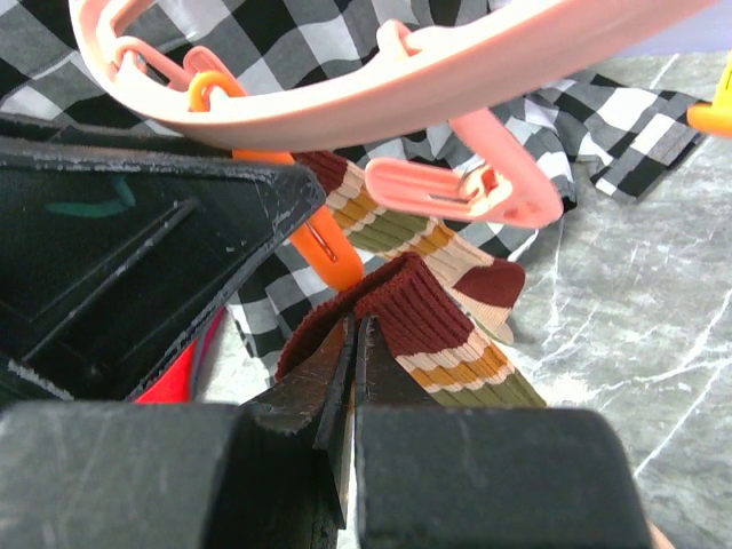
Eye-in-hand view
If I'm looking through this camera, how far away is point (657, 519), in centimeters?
32.4
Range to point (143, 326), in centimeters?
11.2
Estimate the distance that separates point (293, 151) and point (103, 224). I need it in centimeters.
4.6
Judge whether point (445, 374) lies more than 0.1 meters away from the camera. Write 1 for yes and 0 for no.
1
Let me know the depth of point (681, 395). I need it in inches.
13.5
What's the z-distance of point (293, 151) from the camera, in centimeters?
9.9
